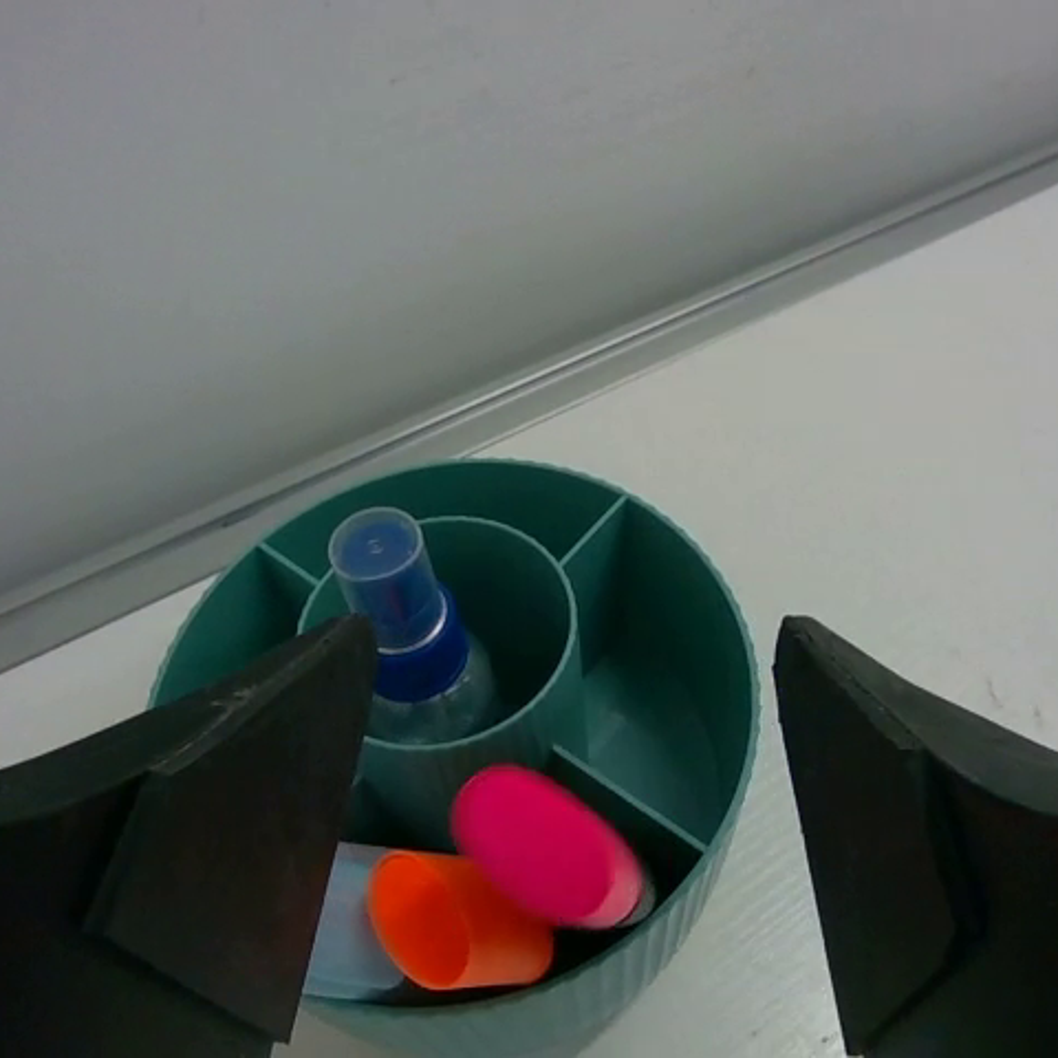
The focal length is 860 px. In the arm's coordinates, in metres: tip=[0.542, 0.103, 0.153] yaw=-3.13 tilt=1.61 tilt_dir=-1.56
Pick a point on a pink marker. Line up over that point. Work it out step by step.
Pink marker: at (549, 854)
Going straight down, the gripper lands at: (591, 799)
Offset right in the image ~ -0.005 m
Offset up in the image ~ -0.027 m
Image right, in the arm's axes = (cos(yaw), sin(yaw)) = (cos(-3.13), sin(-3.13)) = (-1.000, -0.012)
Image up, in the arm's axes = (-sin(yaw), cos(yaw)) = (0.012, -1.000)
Move = offset right * image right + offset up * image up = -0.005 * (-1.000, -0.012) + (-0.027) * (0.012, -1.000) = (0.005, 0.027) m
Target = tip + move = (0.542, 0.103) + (0.005, 0.027) = (0.547, 0.130) m
Distance to move = sqrt(0.005**2 + 0.027**2) = 0.027 m
Lined up before the move (within 0.02 m)? 0.027 >= 0.02, so no
